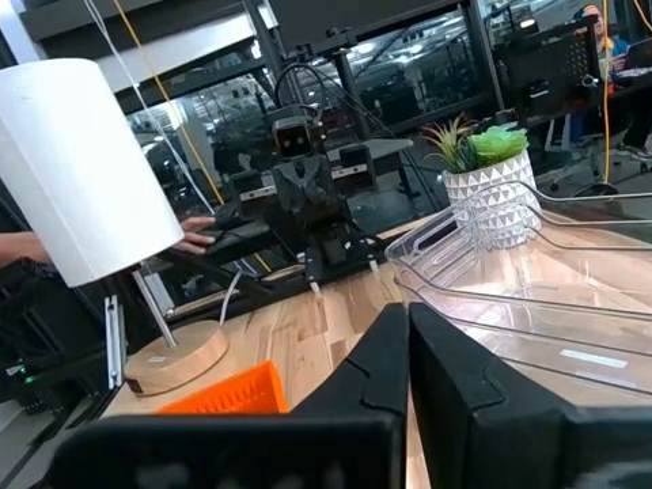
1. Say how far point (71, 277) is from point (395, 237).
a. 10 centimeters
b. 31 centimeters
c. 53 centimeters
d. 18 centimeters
c
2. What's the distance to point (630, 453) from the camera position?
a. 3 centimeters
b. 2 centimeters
a
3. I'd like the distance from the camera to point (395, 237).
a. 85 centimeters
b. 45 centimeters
a
